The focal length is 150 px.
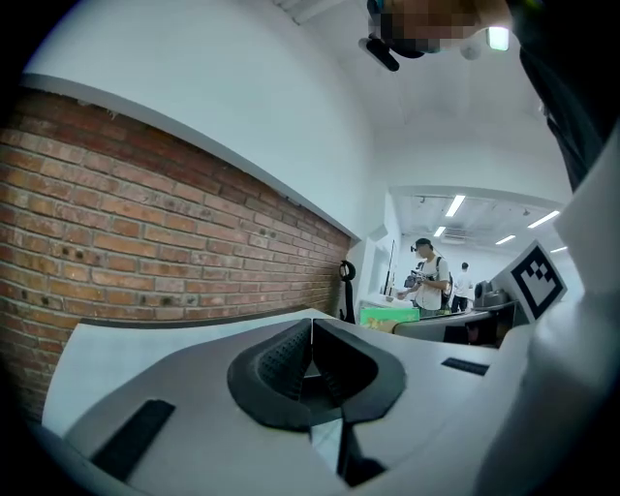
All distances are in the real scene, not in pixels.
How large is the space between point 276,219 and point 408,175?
1617 millimetres

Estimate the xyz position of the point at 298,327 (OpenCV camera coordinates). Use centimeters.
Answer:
(-0.9, 5.6, 9.4)

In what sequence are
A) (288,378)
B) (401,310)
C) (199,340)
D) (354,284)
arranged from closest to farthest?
(288,378), (401,310), (199,340), (354,284)

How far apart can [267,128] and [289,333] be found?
2.319 ft

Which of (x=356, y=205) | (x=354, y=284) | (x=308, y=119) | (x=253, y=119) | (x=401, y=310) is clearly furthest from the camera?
(x=354, y=284)

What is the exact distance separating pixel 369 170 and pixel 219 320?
6.343 feet

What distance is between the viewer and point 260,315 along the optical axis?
2.352 feet

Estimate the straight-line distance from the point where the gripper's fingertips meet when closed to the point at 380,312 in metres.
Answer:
0.091

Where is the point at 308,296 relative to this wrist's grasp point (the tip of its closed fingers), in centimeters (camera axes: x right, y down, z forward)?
(-3.1, 33.0, 98.9)

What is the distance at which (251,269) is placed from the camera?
2.242 feet

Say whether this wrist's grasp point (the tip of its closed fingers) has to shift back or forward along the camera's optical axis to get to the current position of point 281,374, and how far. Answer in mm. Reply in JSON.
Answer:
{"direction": "back", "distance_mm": 41}

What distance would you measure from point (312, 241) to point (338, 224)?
0.253 m

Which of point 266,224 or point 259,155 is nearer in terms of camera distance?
point 259,155

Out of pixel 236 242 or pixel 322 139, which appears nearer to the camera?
pixel 236 242

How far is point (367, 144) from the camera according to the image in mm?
1480

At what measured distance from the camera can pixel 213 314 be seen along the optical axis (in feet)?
1.766

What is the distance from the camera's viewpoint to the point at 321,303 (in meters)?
1.267

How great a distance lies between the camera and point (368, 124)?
151.3 cm

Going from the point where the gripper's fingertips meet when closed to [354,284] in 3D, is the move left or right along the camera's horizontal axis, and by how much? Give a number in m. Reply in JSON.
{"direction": "right", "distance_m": 0.445}

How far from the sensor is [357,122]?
1225mm

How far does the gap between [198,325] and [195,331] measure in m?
0.045

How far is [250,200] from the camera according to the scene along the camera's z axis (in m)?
0.635

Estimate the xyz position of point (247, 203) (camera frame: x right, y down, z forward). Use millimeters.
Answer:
(-294, -201, 627)

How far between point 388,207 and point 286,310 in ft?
5.200

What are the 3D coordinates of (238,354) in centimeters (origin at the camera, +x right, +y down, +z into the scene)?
(-3.7, 5.4, 6.0)

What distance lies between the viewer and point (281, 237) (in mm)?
818

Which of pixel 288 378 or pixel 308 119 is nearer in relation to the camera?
pixel 288 378
